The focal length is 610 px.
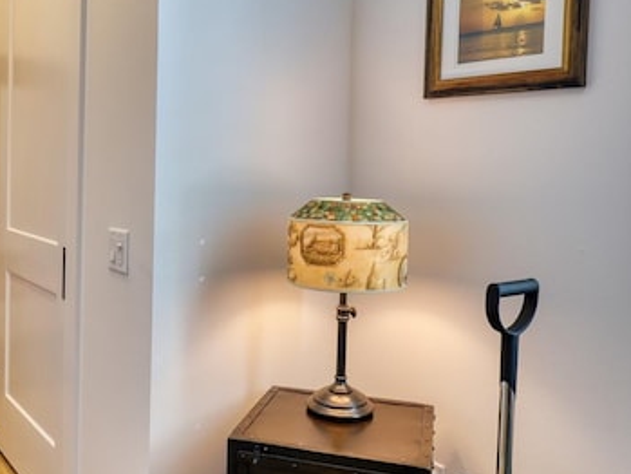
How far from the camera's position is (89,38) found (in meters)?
1.77

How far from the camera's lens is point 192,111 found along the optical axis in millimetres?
1585

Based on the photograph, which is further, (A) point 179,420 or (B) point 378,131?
(B) point 378,131

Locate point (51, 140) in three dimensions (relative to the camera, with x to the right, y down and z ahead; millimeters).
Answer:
(-944, -345, 2058)

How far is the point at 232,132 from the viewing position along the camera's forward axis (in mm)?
1701

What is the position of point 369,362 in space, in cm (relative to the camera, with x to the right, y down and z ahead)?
(16, 40, 205)

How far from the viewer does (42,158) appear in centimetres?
214

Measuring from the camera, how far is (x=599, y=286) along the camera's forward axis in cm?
156

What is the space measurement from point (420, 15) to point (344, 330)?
97 cm

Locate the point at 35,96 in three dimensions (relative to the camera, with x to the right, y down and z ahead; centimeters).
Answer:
(-107, -54, 218)

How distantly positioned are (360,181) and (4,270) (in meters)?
1.60

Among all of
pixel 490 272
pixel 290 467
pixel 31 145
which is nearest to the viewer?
pixel 290 467

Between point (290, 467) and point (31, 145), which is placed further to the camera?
point (31, 145)

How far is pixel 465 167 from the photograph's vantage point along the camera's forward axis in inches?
70.1

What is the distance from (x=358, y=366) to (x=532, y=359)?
0.58 m

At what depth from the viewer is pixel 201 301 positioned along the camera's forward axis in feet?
5.51

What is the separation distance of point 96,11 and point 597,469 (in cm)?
180

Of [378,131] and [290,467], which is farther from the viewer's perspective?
[378,131]

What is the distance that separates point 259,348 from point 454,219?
0.69 metres

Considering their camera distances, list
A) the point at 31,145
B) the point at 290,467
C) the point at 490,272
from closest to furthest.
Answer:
the point at 290,467 → the point at 490,272 → the point at 31,145

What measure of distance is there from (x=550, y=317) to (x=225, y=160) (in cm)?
94

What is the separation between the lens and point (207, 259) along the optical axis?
1678mm

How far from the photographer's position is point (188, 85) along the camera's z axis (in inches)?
61.9
